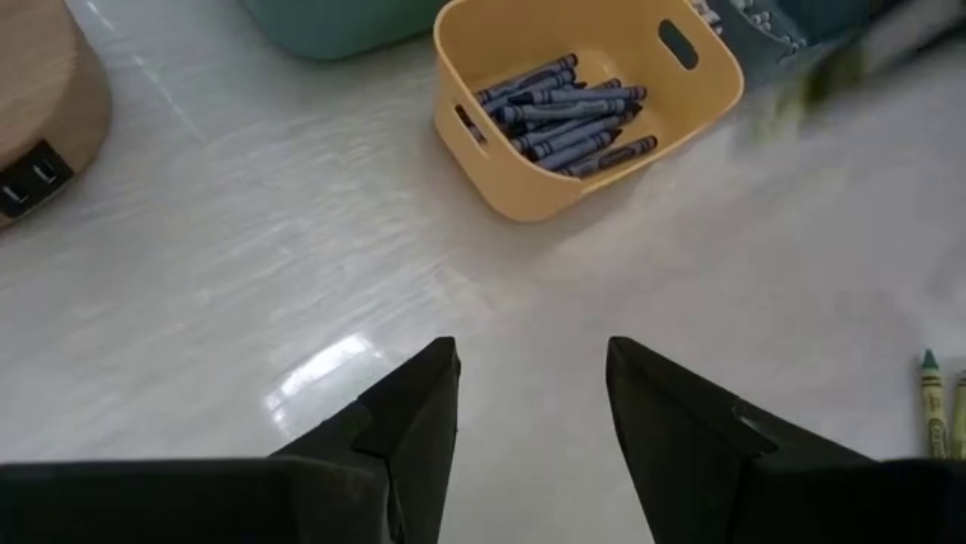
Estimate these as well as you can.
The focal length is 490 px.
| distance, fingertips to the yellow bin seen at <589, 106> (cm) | 21.5 |
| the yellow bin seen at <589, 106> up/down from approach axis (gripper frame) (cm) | 5.2 up |
